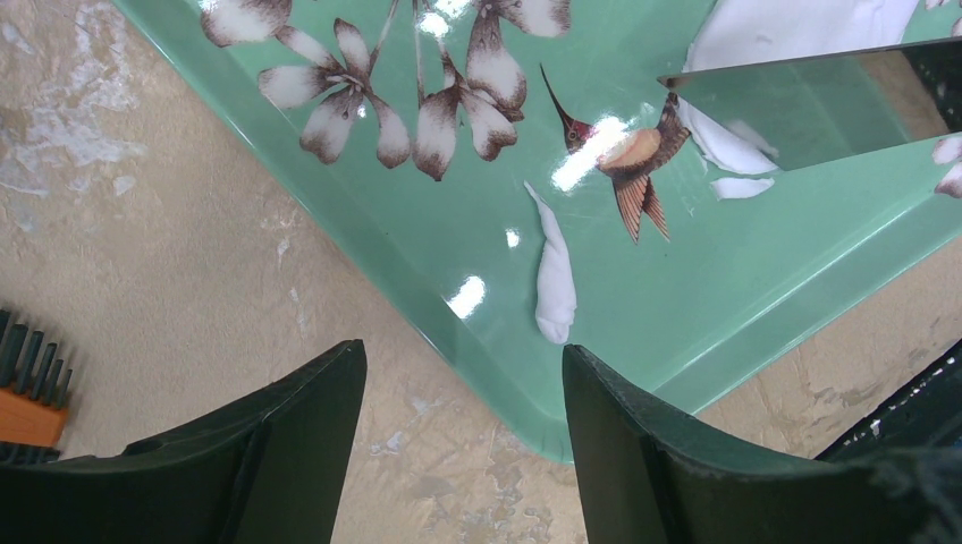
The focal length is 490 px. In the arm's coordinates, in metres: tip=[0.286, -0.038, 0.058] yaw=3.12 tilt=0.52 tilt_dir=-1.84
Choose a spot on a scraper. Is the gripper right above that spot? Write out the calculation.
Scraper: pixel (823, 108)
Going straight down, the gripper lands at: (450, 297)
Error right in the picture ~ 0.116 m
Error up in the picture ~ 0.073 m
Picture right, in the arm's axes = (cos(yaw), sin(yaw)) = (cos(3.12), sin(3.12)) = (-1.000, 0.022)
Picture up, in the arm's axes = (-sin(yaw), cos(yaw)) = (-0.022, -1.000)
Move = error right * picture right + error up * picture up = 0.116 * (-1.000, 0.022) + 0.073 * (-0.022, -1.000) = (-0.118, -0.070) m
Target = tip + move = (0.286, -0.038) + (-0.118, -0.070) = (0.168, -0.108) m
Length of the move = sqrt((-0.118)**2 + (-0.070)**2) = 0.137 m
Lined up (within 0.02 m)? 0.137 >= 0.02, so no
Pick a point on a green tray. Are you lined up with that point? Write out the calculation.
Green tray: pixel (699, 305)
Going straight down, the gripper lands at: (450, 297)
Error right in the picture ~ 0.109 m
Error up in the picture ~ -0.011 m
Picture right, in the arm's axes = (cos(yaw), sin(yaw)) = (cos(3.12), sin(3.12)) = (-1.000, 0.022)
Picture up, in the arm's axes = (-sin(yaw), cos(yaw)) = (-0.022, -1.000)
Move = error right * picture right + error up * picture up = 0.109 * (-1.000, 0.022) + (-0.011) * (-0.022, -1.000) = (-0.109, 0.013) m
Target = tip + move = (0.286, -0.038) + (-0.109, 0.013) = (0.177, -0.025) m
Length of the move = sqrt((-0.109)**2 + 0.013**2) = 0.110 m
Lined up (within 0.02 m)? 0.110 >= 0.02, so no
